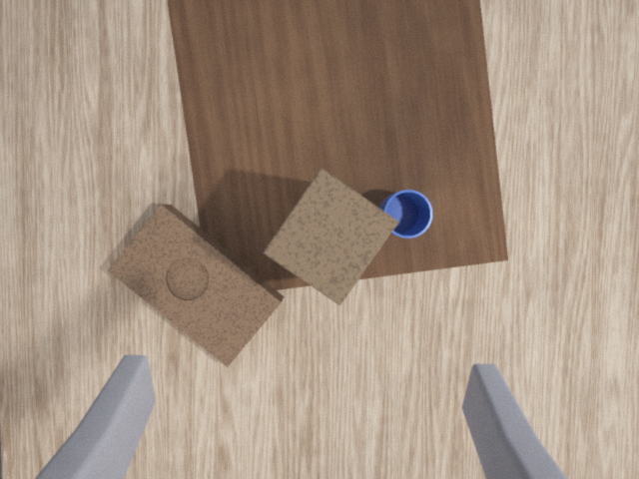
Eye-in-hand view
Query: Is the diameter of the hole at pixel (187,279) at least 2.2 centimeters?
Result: Yes.
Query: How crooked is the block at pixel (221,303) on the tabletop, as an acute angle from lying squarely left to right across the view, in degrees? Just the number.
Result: 40
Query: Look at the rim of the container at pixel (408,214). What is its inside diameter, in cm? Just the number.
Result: 3.6
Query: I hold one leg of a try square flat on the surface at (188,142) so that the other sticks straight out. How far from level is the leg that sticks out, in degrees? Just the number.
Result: 86
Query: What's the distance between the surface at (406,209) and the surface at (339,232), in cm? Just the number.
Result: 15.8
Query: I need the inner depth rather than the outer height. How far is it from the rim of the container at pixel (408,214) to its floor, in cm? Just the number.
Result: 4.4
